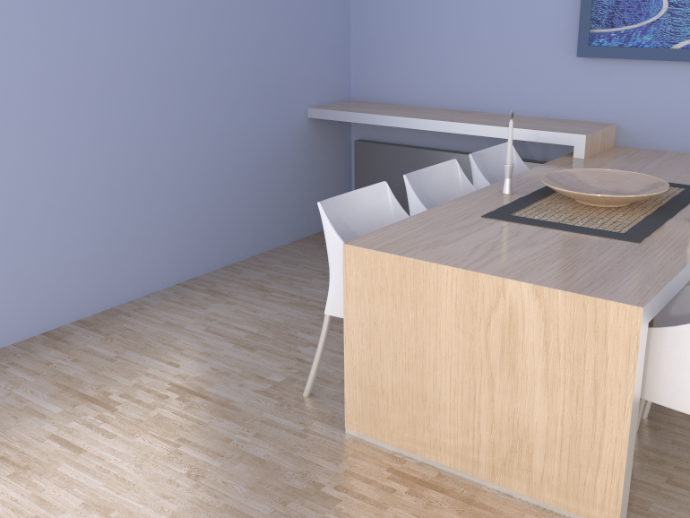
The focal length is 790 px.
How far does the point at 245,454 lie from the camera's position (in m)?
2.76

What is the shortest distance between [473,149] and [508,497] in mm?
2816

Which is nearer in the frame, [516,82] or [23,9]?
[23,9]

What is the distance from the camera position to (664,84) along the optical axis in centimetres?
412

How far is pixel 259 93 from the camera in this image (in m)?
4.66

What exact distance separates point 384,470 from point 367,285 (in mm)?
621

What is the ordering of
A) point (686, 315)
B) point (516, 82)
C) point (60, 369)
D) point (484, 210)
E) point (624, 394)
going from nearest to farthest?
1. point (624, 394)
2. point (686, 315)
3. point (484, 210)
4. point (60, 369)
5. point (516, 82)

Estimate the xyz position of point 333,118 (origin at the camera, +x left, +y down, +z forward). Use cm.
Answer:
(7, -87, 492)

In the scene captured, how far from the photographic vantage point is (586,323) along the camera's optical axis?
2199 mm

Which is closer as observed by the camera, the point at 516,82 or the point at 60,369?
the point at 60,369

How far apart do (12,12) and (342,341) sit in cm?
201

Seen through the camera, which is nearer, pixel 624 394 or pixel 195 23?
pixel 624 394

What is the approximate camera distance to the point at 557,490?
2.40 metres

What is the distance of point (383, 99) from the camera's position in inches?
205

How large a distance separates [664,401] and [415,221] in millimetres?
1071

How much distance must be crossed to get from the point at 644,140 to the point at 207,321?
8.23ft

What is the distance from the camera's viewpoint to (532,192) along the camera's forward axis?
332 cm

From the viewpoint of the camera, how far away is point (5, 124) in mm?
3454

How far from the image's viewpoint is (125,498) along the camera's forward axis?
8.31 feet

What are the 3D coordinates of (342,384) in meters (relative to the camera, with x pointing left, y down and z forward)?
(0.01, 0.51, 3.25)

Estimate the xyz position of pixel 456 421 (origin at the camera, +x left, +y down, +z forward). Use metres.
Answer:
(-0.36, 0.53, 2.57)

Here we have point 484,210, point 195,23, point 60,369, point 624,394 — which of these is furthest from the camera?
point 195,23

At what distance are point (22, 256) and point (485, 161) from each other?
88.5 inches
